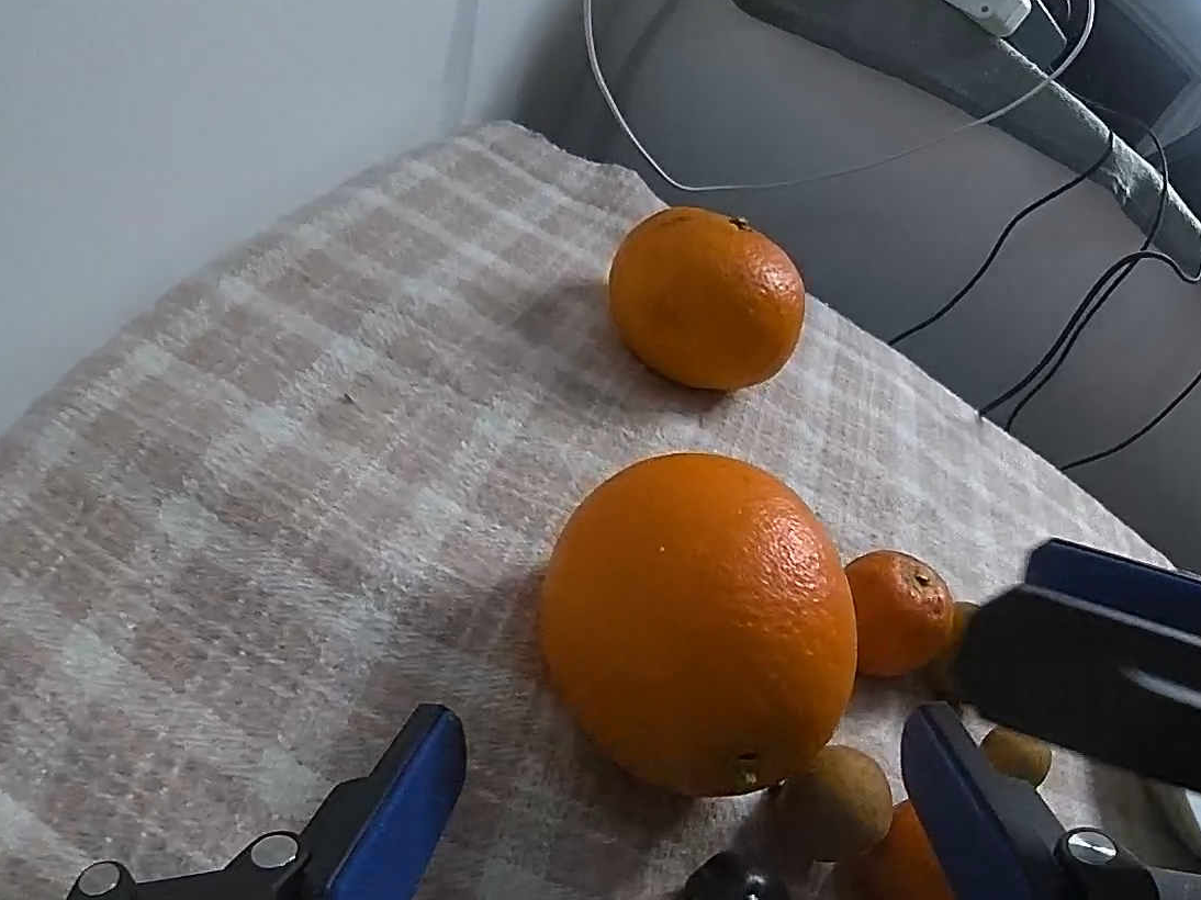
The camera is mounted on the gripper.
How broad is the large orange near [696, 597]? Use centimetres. ~5.9 cm
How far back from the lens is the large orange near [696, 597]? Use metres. ~0.109 m
